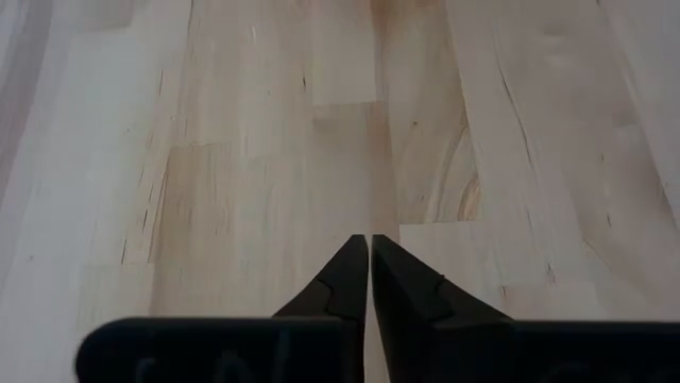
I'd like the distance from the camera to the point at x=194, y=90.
23 cm
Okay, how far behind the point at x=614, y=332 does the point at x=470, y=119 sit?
17 cm
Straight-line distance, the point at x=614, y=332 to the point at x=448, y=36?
23 cm
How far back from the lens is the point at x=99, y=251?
20 cm
